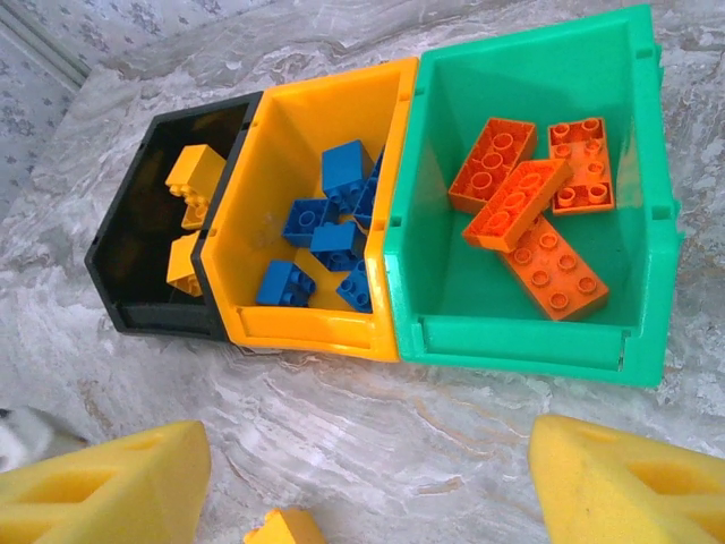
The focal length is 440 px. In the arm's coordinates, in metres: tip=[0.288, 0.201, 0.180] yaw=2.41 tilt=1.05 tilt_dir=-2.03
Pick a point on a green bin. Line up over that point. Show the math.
Green bin: at (510, 343)
Spot straight below the gripper: (506, 494)
Offset right in the picture ≈ 0.020 m
Offset up in the picture ≈ 0.062 m
Picture right, in the arm's axes = (cos(yaw), sin(yaw)) = (cos(2.41), sin(2.41)) = (-0.744, 0.668)
Picture up, in the arm's axes = (-sin(yaw), cos(yaw)) = (-0.668, -0.744)
Move = offset right * picture right + offset up * picture up = 0.020 * (-0.744, 0.668) + 0.062 * (-0.668, -0.744) = (-0.056, -0.033) m
New position = tip + move = (0.288, 0.201) + (-0.056, -0.033) = (0.232, 0.168) m
Distance to move = sqrt((-0.056)^2 + (-0.033)^2) = 0.065 m
Lined up before the move (within 0.02 m)? 0.065 >= 0.02, so no
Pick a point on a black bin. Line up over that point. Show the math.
Black bin: at (160, 309)
Spot straight below the gripper: (506, 494)
Offset right in the picture ≈ -0.215 m
Offset up in the picture ≈ 0.126 m
Picture right, in the arm's axes = (cos(yaw), sin(yaw)) = (cos(2.41), sin(2.41)) = (-0.744, 0.668)
Picture up, in the arm's axes = (-sin(yaw), cos(yaw)) = (-0.668, -0.744)
Move = offset right * picture right + offset up * picture up = -0.215 * (-0.744, 0.668) + 0.126 * (-0.668, -0.744) = (0.076, -0.237) m
New position = tip + move = (0.288, 0.201) + (0.076, -0.237) = (0.364, -0.036) m
Distance to move = sqrt(0.076^2 + (-0.237)^2) = 0.249 m
Lined up before the move (within 0.02 m)? 0.249 >= 0.02, so no
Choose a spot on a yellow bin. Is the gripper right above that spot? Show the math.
Yellow bin: at (307, 329)
Spot straight below the gripper: (506, 494)
Offset right in the picture ≈ -0.093 m
Offset up in the picture ≈ 0.090 m
Picture right, in the arm's axes = (cos(yaw), sin(yaw)) = (cos(2.41), sin(2.41)) = (-0.744, 0.668)
Picture up, in the arm's axes = (-sin(yaw), cos(yaw)) = (-0.668, -0.744)
Move = offset right * picture right + offset up * picture up = -0.093 * (-0.744, 0.668) + 0.090 * (-0.668, -0.744) = (0.009, -0.129) m
New position = tip + move = (0.288, 0.201) + (0.009, -0.129) = (0.297, 0.072) m
Distance to move = sqrt(0.009^2 + (-0.129)^2) = 0.129 m
Lined up (within 0.02 m)? 0.129 >= 0.02, so no
